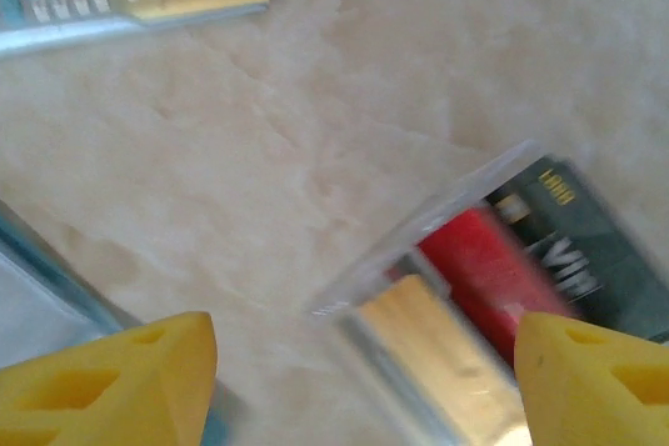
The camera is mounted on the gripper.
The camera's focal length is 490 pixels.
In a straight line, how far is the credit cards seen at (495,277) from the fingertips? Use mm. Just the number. 117
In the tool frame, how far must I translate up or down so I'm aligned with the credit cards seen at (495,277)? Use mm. down by 59
